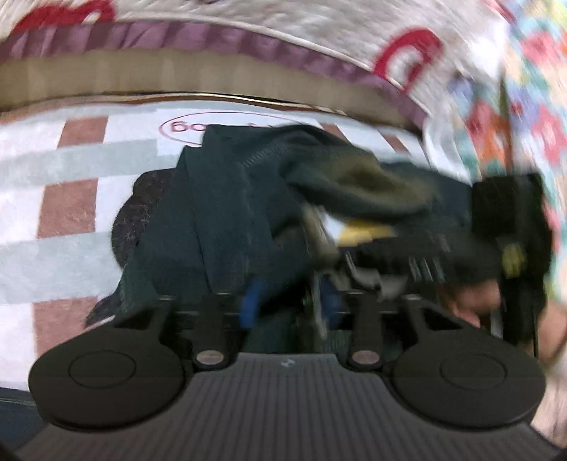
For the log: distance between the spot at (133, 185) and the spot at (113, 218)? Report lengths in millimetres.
48 millimetres
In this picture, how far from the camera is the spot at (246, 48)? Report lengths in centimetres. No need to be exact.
37 centimetres
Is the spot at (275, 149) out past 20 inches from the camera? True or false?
False
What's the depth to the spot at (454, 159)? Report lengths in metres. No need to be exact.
0.64 metres
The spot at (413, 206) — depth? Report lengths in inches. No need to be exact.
14 inches
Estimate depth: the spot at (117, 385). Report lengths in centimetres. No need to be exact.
4 centimetres
